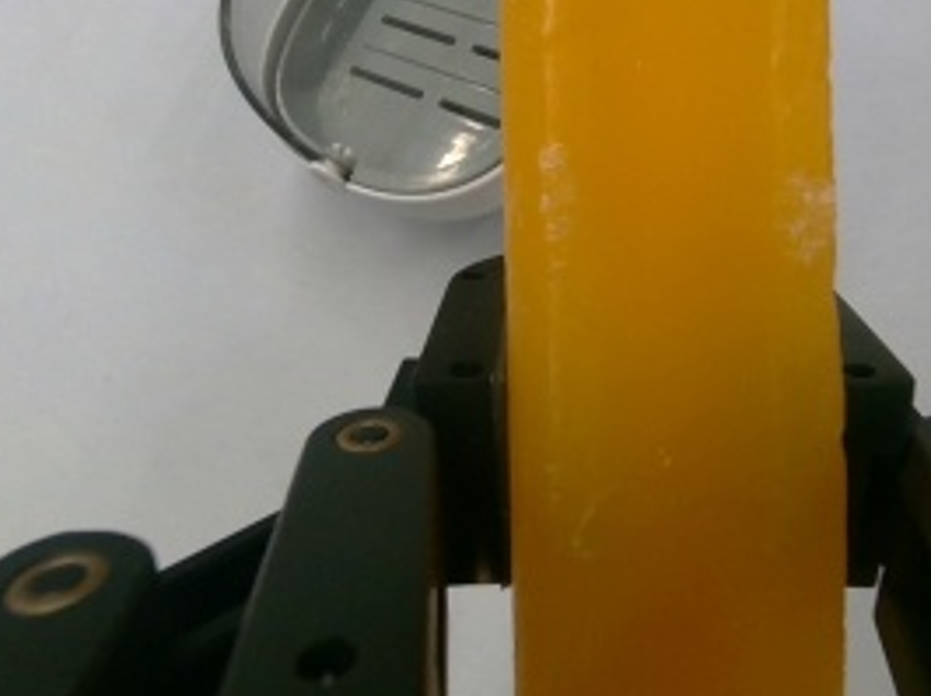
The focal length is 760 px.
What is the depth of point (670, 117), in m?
0.075
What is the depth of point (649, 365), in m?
0.075
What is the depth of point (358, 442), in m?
0.078
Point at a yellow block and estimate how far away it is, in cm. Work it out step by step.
Pixel: (677, 389)
Opposite edges: (507, 342), (833, 335)
Size in pixels = sqrt((833 - 507)**2 + (342 - 335)**2) = 326 px
Physical size ~ 3.3 cm
Distance from the camera = focal length * physical size / size in pixels = 760 * 3.3 / 326 = 7.7 cm
